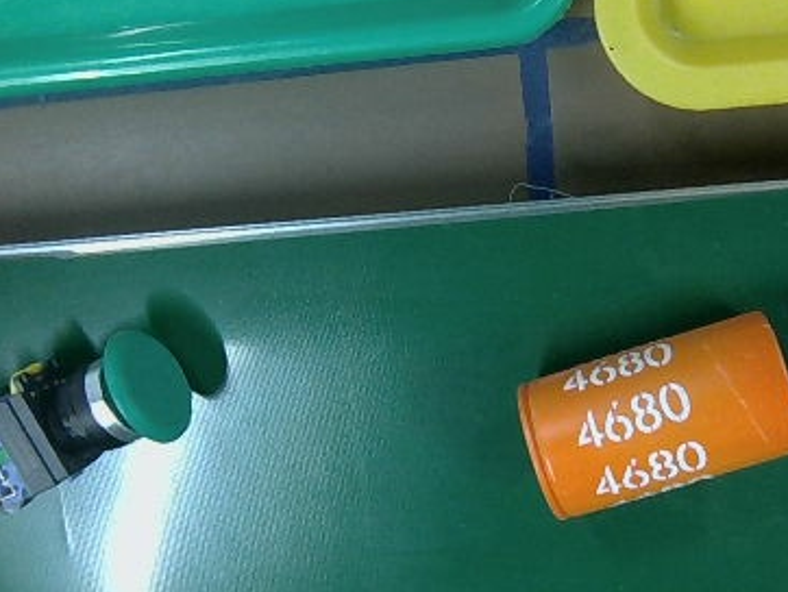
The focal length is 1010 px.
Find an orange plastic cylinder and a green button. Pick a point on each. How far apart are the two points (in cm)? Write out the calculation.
Orange plastic cylinder: at (680, 410), depth ≈ 30.1 cm
Green button: at (142, 377), depth ≈ 32.5 cm
Gap across the image ≈ 16.9 cm
Depth gap = 32.5 - 30.1 = 2.4 cm
Total distance = √(gap across the image² + depth gap²) = √(16.9² + 2.4²) = 17.1 cm
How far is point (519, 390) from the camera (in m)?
0.32
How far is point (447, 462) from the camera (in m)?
0.35
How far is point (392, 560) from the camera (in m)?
0.36
